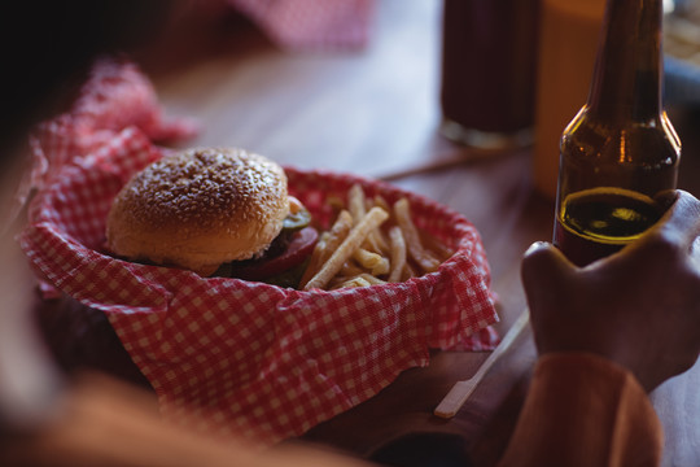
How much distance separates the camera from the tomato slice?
0.625 meters.
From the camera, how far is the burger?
0.607 meters.
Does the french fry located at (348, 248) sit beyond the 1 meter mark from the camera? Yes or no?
No.
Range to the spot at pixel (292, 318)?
0.568 meters.
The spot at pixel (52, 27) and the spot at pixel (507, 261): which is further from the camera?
The spot at pixel (507, 261).
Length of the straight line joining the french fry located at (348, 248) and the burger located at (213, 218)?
0.075 meters.
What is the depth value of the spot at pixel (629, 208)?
0.588 meters.
